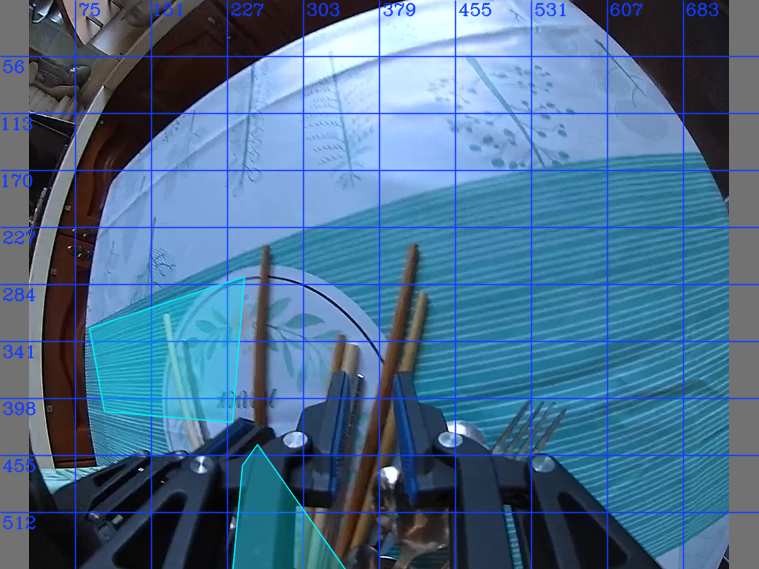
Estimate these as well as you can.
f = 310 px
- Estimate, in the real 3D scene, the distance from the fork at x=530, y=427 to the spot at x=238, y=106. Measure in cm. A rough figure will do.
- 34 centimetres
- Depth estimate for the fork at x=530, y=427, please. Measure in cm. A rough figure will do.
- 11 centimetres
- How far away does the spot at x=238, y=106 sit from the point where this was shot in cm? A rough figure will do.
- 24 centimetres
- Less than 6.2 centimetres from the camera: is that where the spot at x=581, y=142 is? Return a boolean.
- False
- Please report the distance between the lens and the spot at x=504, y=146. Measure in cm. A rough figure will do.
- 15 centimetres
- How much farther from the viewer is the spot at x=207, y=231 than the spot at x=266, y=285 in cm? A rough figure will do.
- 3 centimetres
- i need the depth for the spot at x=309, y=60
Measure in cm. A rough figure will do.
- 23 centimetres
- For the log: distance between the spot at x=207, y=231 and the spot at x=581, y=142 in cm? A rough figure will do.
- 26 centimetres
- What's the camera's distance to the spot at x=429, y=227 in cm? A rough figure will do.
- 15 centimetres
